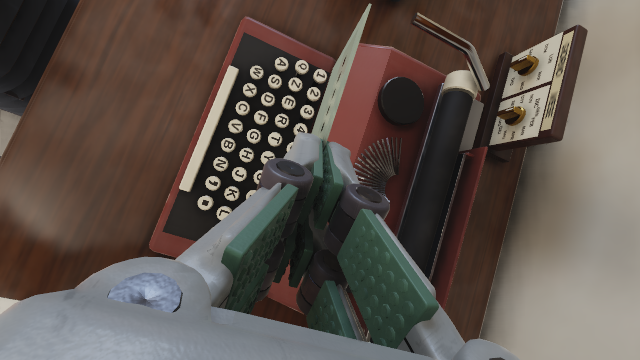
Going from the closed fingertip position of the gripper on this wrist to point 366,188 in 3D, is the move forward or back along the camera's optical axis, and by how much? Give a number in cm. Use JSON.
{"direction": "back", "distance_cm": 3.5}

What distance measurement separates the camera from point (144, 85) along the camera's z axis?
0.326 m

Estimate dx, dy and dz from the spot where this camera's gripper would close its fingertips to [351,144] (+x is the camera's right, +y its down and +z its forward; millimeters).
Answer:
(40, -46, 164)

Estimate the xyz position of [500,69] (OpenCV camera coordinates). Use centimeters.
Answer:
(29.0, -17.8, 44.7)

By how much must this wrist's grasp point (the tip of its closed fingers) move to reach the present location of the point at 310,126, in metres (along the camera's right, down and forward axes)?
(-0.006, -0.076, 0.223)

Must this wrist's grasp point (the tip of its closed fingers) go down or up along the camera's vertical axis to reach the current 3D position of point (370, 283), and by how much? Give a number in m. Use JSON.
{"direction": "down", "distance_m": 0.018}

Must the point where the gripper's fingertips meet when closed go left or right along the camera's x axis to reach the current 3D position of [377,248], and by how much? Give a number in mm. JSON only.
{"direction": "right", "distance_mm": 21}

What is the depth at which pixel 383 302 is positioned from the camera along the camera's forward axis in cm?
6.6

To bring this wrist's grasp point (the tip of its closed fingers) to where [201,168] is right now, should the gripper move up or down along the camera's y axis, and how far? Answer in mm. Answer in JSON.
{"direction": "up", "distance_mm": 22}

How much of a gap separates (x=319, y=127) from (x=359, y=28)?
5.6cm

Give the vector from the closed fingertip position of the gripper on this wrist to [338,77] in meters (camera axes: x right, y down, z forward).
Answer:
(0.017, -0.065, 0.025)

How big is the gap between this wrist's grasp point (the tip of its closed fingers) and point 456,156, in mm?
207

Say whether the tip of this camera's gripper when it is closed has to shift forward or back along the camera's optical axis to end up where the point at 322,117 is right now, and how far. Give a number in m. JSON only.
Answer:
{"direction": "forward", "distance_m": 0.039}

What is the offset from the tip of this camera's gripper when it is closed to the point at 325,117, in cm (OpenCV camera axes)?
(0.9, -4.3, 2.3)

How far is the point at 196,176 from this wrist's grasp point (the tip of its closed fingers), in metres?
0.219

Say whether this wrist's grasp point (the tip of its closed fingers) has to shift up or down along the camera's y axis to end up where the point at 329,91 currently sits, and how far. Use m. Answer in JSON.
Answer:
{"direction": "up", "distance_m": 0.065}

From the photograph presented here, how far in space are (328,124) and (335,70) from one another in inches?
2.77

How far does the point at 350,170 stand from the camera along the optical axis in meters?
0.108

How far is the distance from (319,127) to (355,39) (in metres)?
0.051

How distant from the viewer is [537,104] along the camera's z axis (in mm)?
374
